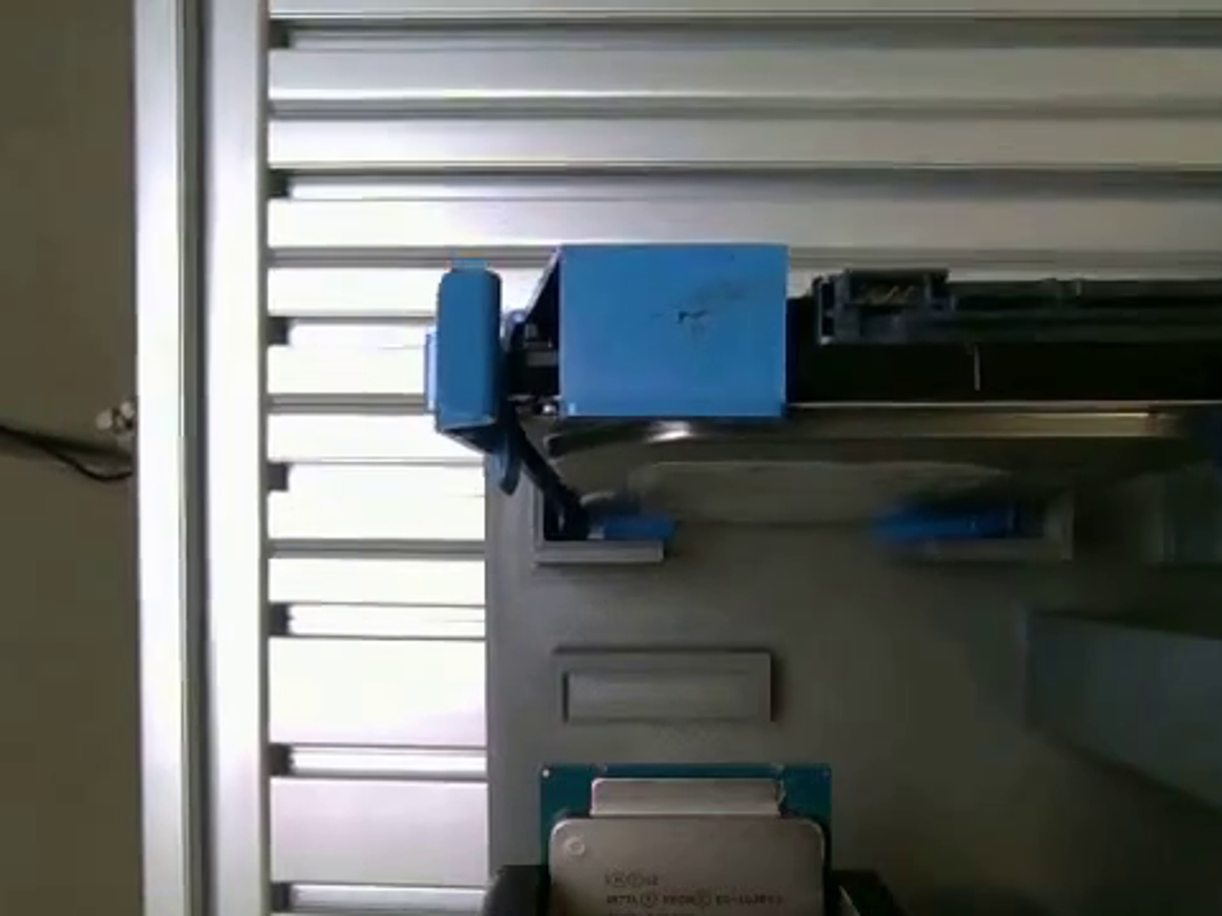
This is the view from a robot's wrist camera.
> Hey, how wide's the blue block seen at (667, 330), in cm?
2.5cm.
> What distance is the blue block seen at (667, 330) from the camera at, in cm?
11.2cm.
